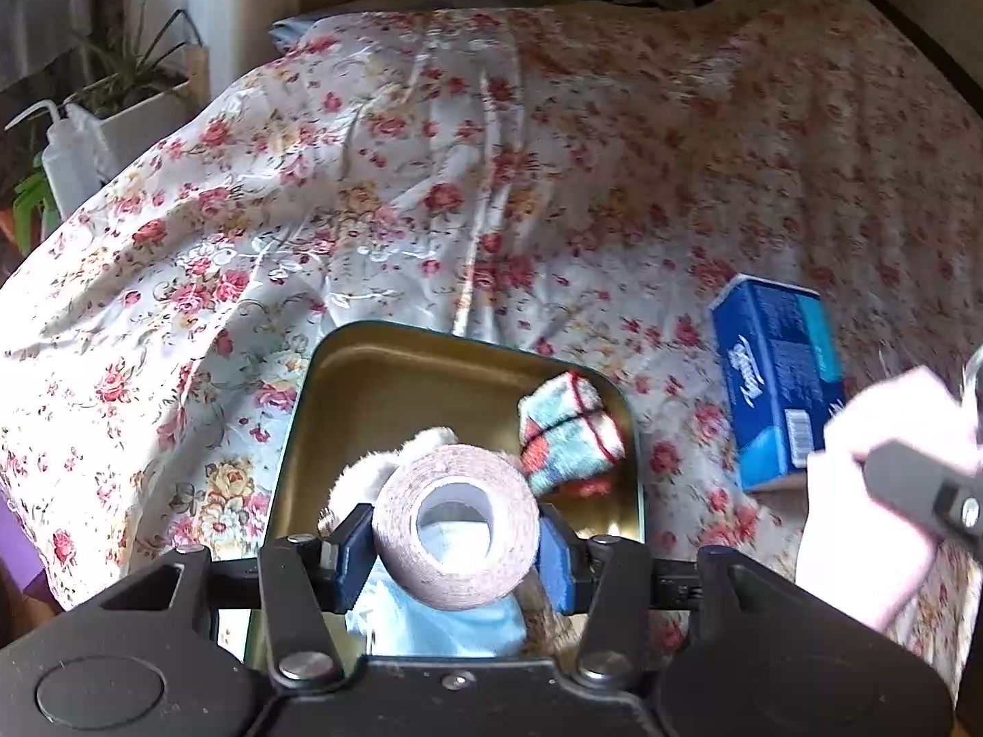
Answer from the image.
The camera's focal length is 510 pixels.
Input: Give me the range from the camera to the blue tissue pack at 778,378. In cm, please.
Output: 30.6 cm
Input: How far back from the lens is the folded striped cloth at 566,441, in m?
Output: 0.275 m
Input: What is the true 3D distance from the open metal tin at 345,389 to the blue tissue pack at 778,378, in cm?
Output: 29.1 cm
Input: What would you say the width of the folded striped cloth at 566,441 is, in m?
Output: 0.058 m
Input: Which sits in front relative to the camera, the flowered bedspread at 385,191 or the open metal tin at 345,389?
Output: The open metal tin
